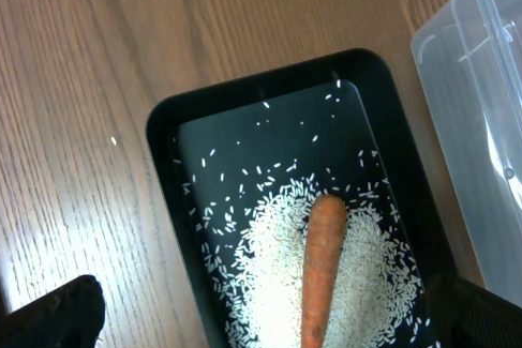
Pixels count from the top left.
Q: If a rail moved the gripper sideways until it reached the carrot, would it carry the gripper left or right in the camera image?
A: right
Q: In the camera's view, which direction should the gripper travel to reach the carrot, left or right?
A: right
